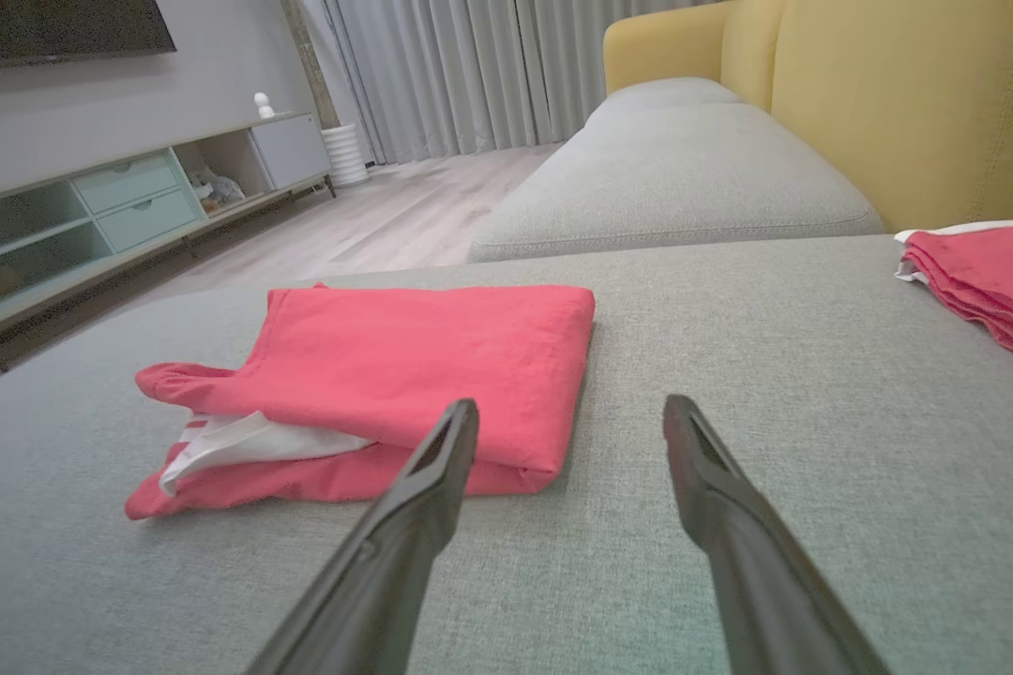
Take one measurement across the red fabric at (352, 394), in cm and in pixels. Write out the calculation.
Actual size: about 18.9 cm
Opposite edges: (183, 406), (580, 379)
Size in the image = sqrt((580 - 183)^2 + (406 - 379)^2) = 398 px
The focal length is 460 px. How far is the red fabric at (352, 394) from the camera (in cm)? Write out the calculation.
Depth = focal length * actual size / size in the image = 460 * 18.9 / 398 = 21.8 cm
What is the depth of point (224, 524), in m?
0.204
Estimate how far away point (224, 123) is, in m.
2.462
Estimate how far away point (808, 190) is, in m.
0.574
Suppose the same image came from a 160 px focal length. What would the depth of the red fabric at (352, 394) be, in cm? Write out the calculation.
Depth = focal length * actual size / size in the image = 160 * 18.9 / 398 = 7.6 cm
